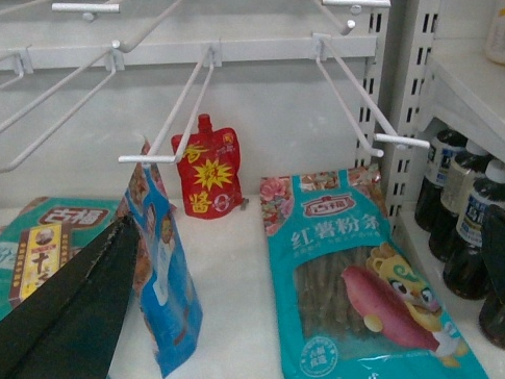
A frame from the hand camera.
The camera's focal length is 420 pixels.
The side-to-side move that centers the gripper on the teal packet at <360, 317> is 4 inches to the right.
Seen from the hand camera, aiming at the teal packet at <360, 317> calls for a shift down.
